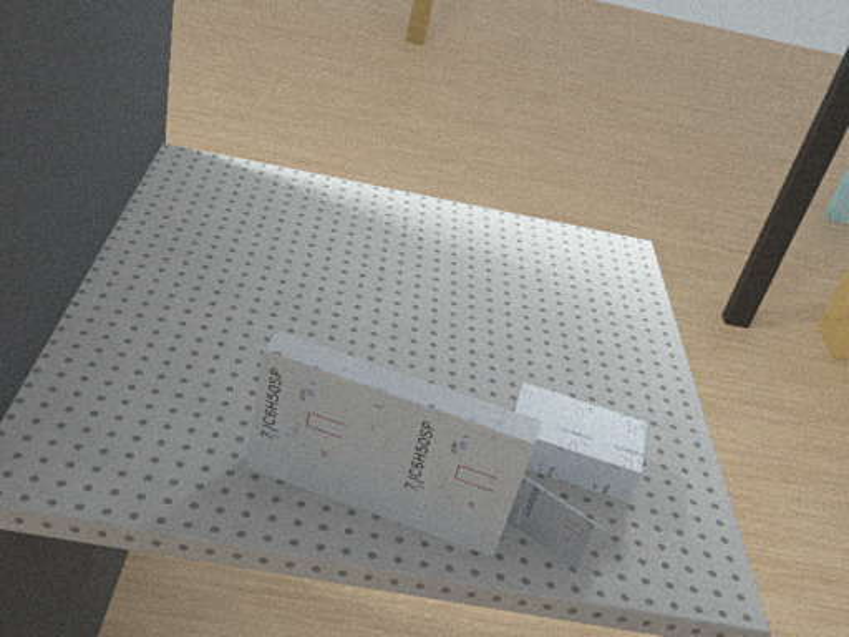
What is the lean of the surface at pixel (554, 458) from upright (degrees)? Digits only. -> 0
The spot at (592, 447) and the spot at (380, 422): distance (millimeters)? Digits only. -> 248
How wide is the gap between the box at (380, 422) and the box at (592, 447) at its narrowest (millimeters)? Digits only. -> 95
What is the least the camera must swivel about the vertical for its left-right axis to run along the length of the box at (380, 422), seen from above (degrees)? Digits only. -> 16
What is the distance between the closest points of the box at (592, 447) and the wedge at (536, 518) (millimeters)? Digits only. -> 10
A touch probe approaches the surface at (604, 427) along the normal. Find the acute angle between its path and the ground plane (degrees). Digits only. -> 90
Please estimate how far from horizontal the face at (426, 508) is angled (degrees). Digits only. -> 90
